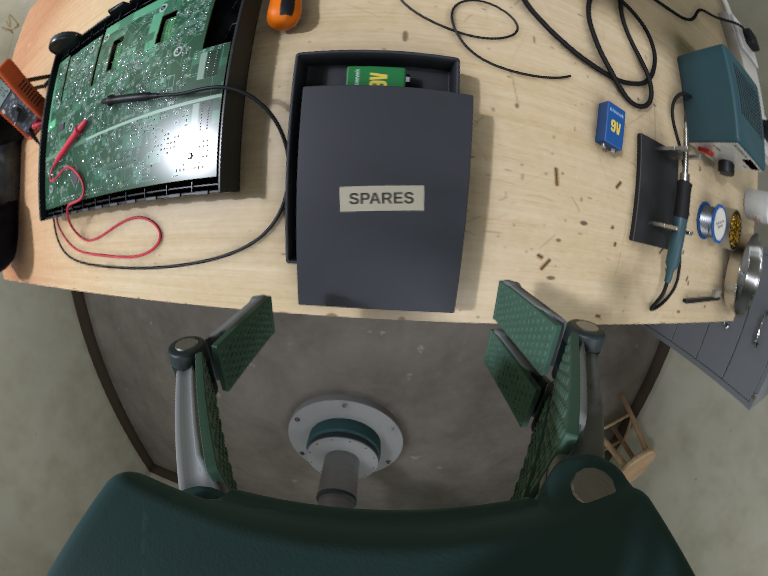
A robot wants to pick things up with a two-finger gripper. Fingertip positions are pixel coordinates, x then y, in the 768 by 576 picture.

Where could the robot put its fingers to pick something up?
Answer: [[593, 89], [617, 167]]

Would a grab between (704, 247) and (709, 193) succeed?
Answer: Yes

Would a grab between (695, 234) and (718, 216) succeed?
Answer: Yes

